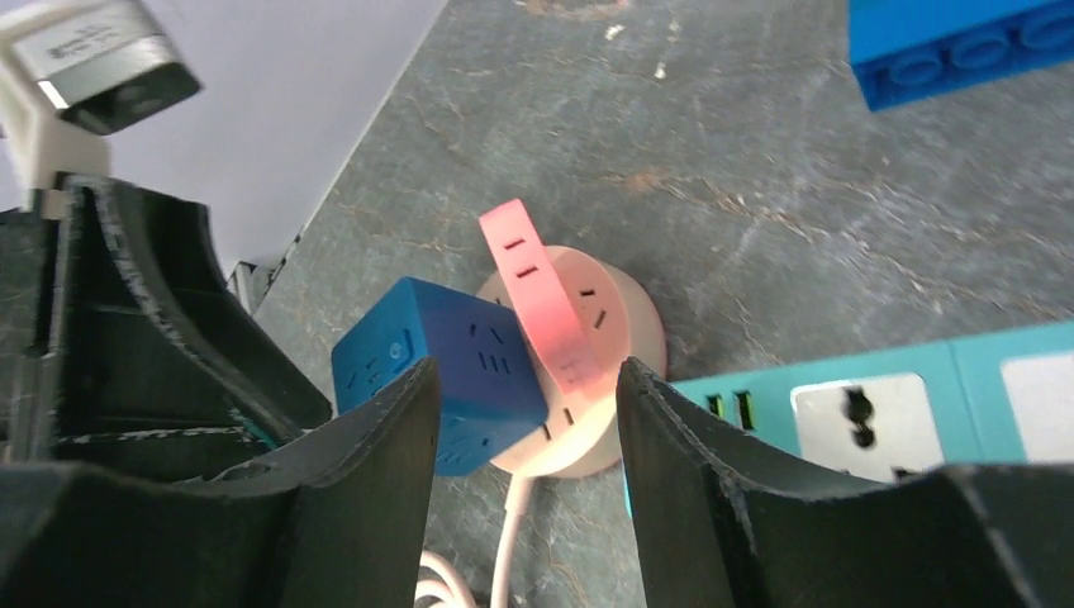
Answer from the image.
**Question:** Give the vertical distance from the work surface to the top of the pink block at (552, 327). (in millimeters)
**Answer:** 84 mm

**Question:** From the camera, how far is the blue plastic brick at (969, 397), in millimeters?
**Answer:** 137 mm

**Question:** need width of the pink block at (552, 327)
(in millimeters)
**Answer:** 17 mm

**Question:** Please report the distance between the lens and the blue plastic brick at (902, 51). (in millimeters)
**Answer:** 167 mm

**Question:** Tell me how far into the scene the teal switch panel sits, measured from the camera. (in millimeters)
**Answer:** 147 mm

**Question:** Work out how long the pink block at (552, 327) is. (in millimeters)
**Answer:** 69 mm

